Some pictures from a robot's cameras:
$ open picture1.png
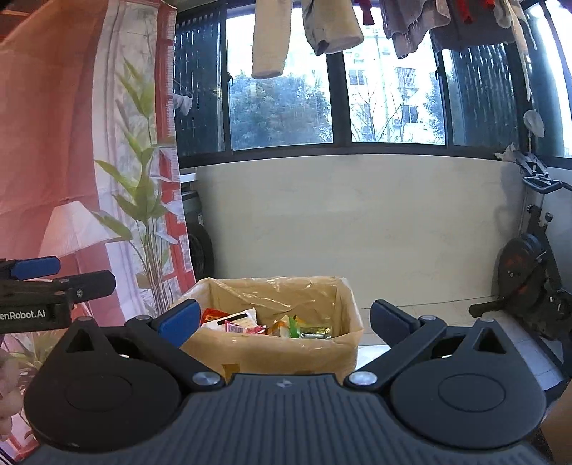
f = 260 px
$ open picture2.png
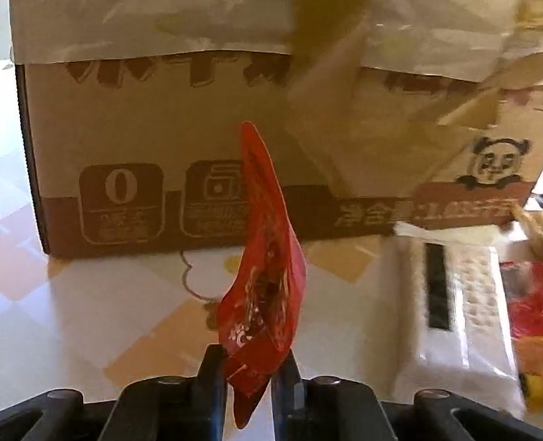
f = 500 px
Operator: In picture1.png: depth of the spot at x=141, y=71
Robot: 0.65 m.
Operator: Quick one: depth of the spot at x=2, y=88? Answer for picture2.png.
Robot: 0.35 m.
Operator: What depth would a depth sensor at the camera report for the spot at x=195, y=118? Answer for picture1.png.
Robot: 1.67 m.
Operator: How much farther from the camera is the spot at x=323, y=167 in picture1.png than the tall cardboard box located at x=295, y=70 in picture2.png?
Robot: 1.29 m.
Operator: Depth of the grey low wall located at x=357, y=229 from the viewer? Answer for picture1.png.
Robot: 1.52 m.
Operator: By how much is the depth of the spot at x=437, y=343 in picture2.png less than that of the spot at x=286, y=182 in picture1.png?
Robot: 1.33 m.
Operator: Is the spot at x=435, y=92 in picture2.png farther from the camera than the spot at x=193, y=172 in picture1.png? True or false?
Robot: False.
